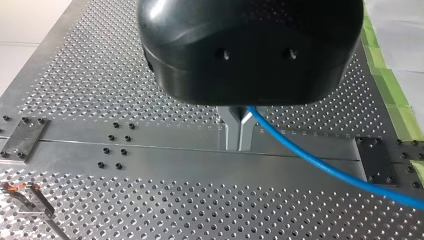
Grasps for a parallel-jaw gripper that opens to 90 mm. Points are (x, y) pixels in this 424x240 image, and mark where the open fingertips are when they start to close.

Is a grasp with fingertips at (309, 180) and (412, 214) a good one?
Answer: Yes

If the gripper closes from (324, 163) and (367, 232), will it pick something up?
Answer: Yes

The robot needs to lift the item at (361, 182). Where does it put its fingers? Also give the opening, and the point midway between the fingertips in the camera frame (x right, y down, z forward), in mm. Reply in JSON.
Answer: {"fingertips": [[327, 176], [394, 221]], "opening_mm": 61, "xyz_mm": [123, 58, 260]}

